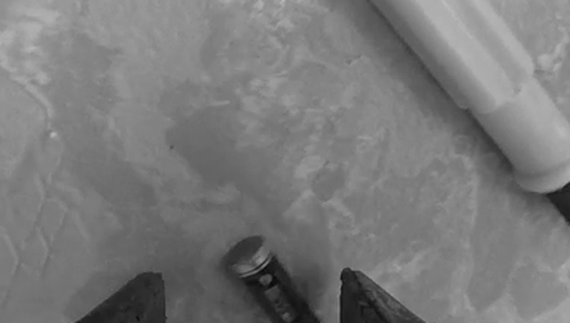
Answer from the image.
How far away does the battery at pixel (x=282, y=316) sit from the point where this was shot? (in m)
0.150 m
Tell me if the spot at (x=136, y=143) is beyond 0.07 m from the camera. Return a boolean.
true
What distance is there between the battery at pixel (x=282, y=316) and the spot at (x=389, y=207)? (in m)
0.037 m
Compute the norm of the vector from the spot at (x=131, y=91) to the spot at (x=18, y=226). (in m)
0.039 m
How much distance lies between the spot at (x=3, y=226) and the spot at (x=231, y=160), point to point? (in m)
0.053 m
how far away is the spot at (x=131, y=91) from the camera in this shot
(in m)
0.139 m
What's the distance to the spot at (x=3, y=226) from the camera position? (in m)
0.140 m
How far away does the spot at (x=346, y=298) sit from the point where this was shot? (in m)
0.130 m
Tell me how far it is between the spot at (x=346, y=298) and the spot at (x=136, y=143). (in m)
0.056 m
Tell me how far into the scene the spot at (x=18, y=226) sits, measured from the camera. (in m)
0.140 m
